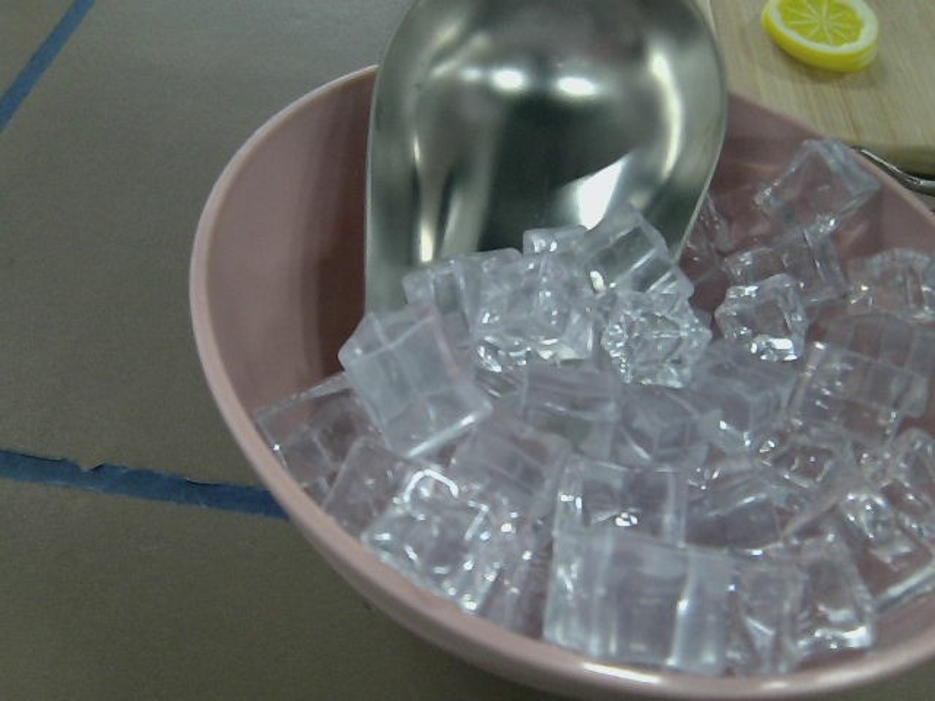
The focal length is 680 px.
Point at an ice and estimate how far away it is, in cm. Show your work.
Location: (420, 397)
Edges: (365, 401), (450, 352)
Size in the image = sqrt((450 - 365)**2 + (401 - 352)**2) = 98 px
Real size ~ 2.1 cm
Depth = focal length * real size / size in the image = 680 * 2.1 / 98 = 14.6 cm
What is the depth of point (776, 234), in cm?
21.8
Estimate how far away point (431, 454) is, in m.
0.140
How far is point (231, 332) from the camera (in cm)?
16.8
